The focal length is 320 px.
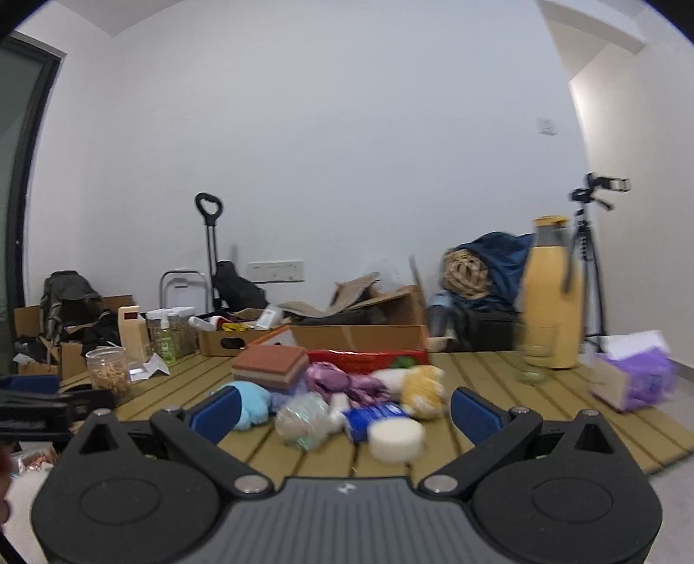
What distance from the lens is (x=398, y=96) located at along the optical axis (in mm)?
1193

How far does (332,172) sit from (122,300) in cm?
128.7

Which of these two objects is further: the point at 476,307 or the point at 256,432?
the point at 476,307

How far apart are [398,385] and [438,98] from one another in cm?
132.9

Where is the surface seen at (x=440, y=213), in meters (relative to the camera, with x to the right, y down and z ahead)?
(0.378, -0.408, 1.249)

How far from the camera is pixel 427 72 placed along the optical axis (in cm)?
115.6

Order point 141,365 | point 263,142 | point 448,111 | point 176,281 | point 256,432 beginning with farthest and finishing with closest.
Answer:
point 176,281
point 263,142
point 448,111
point 141,365
point 256,432

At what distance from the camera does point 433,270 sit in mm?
1283

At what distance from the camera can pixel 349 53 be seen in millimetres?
1179

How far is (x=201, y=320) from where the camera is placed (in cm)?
74.8

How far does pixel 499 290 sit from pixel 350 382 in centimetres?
83.3

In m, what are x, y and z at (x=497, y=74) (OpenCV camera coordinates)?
(0.716, -1.144, 1.110)

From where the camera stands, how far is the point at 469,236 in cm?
124.6

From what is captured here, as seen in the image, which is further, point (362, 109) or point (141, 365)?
point (362, 109)

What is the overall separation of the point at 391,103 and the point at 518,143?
0.601m

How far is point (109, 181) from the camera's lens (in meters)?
1.386

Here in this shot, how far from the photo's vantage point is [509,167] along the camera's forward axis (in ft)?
3.873

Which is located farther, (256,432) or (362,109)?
(362,109)

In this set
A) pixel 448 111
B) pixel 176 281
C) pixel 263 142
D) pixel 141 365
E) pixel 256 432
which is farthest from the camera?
pixel 176 281

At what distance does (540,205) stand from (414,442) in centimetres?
131.2

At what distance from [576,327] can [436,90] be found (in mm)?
1216

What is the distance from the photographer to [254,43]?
47.49 inches

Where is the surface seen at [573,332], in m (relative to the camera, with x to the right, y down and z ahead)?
(0.451, 0.040, 0.534)
